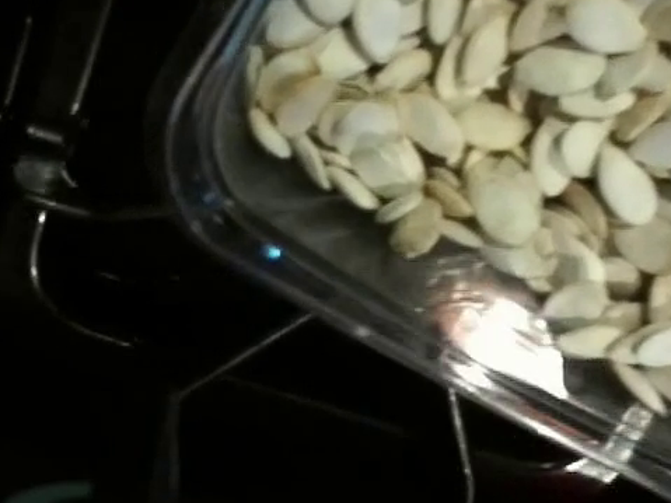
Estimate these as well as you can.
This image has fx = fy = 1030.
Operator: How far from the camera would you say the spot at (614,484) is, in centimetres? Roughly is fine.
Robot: 39 cm.
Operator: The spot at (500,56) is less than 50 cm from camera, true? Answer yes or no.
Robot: Yes.
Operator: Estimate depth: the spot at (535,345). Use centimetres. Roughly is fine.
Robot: 25 cm.
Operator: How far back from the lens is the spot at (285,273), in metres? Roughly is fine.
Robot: 0.22 m.
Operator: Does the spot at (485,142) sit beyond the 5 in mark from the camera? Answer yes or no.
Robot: Yes.
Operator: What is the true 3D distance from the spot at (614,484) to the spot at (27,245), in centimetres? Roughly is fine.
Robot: 23 cm.
